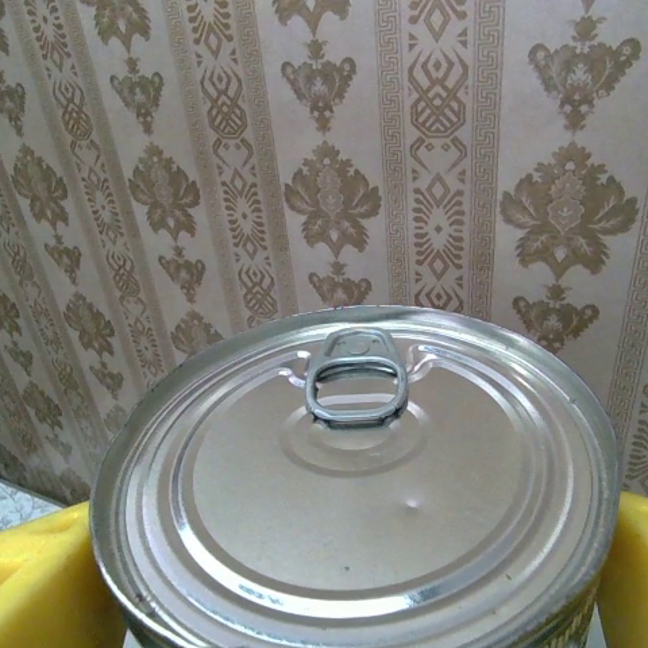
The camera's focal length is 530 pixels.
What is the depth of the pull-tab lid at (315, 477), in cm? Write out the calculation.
Real span ≈ 8.0 cm
Edge pixels: (99, 477), (617, 477)
Apparent span = 617 − 99 = 518 px
Depth = focal length × real span ÷ apparent span = 530 × 8.0 ÷ 518 = 8.2 cm
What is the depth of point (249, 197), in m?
0.365
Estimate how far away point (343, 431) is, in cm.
9.0
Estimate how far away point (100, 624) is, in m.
0.080
